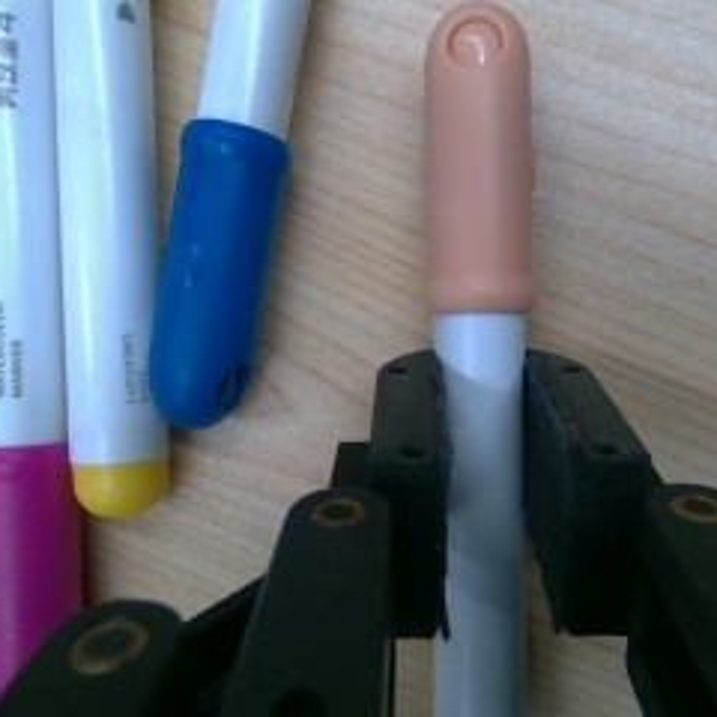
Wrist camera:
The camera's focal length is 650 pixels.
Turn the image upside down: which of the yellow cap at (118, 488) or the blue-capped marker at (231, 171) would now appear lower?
The blue-capped marker
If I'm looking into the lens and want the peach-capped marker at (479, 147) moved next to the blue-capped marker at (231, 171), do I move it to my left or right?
Right
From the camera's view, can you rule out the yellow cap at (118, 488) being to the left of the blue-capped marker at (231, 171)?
No
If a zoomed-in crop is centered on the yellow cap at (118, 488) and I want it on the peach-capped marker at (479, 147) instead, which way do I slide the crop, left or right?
Right
